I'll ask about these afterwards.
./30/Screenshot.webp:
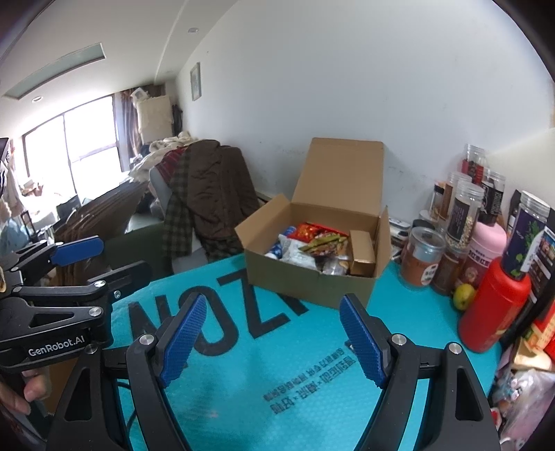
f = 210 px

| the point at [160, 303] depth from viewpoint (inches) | 14.3 |
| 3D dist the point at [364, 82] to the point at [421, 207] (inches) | 16.1 |
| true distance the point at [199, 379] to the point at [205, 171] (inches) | 31.8 |
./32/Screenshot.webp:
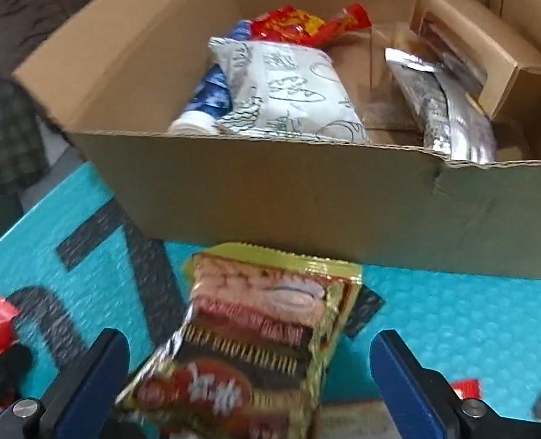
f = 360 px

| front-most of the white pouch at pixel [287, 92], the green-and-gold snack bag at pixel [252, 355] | green-and-gold snack bag |
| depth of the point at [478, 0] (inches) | 8.9 |
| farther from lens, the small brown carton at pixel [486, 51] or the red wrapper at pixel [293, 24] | red wrapper |
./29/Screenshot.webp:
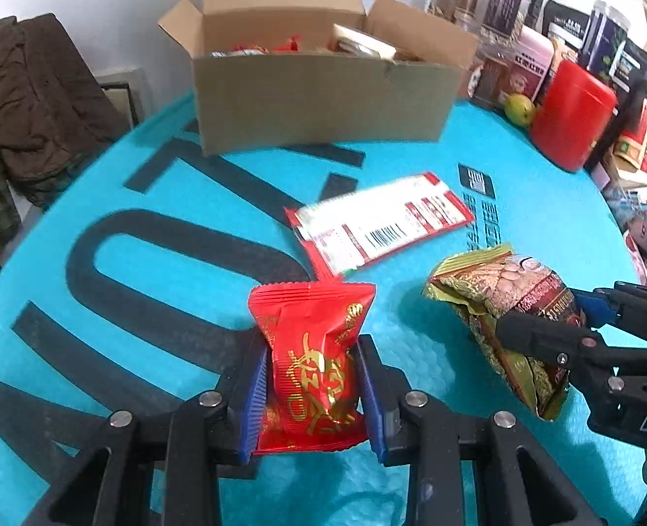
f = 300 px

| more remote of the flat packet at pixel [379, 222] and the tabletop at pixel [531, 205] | tabletop |
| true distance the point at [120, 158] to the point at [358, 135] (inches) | 8.4 |
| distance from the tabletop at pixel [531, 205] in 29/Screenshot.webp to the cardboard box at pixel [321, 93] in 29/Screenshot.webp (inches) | 9.0 |
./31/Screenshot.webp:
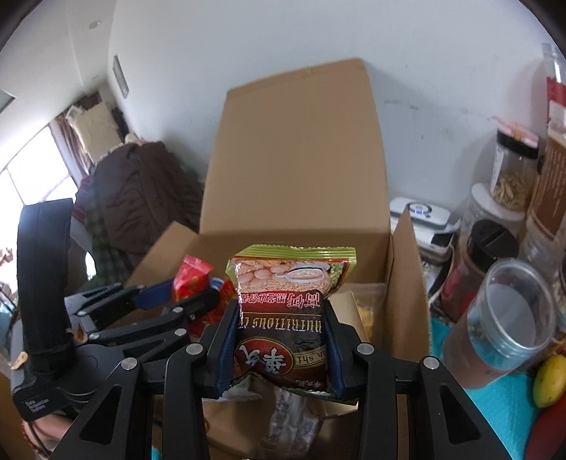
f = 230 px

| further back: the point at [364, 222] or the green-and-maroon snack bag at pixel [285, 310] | point at [364, 222] |
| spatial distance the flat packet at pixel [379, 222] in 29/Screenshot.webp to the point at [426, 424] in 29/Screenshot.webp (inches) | 5.6 |
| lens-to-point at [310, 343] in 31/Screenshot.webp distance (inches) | 3.4 |
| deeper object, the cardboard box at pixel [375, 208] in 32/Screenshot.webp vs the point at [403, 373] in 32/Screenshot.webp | cardboard box at pixel [375, 208] in 32/Screenshot.webp |
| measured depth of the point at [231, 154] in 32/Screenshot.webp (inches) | 4.5 |
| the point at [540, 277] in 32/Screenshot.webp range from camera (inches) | 5.6 |
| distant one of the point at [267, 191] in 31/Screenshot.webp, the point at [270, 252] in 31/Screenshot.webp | point at [267, 191] in 31/Screenshot.webp |
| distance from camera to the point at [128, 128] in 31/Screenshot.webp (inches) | 78.3 |
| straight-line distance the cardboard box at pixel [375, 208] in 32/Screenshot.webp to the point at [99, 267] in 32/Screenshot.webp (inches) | 6.3 |
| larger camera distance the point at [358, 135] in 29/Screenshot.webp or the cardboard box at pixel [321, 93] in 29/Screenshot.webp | point at [358, 135] in 29/Screenshot.webp |
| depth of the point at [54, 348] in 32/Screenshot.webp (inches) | 6.6 |
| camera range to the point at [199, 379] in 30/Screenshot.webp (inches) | 9.6 |
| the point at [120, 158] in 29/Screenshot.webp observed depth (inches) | 8.2 |
